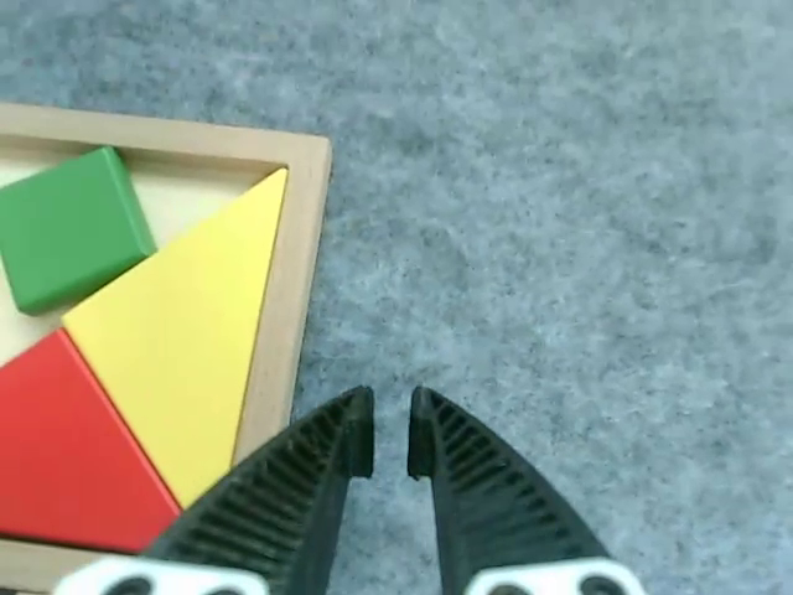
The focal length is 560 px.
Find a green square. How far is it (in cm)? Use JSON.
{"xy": [72, 222], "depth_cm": 14.5}
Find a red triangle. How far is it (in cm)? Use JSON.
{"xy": [81, 486], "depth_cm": 13.0}
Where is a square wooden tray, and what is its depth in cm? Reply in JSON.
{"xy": [188, 166], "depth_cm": 15.7}
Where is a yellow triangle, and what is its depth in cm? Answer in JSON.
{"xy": [166, 335], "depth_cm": 14.0}
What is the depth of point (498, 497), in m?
0.093
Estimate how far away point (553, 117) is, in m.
0.166
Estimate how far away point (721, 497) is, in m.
0.140
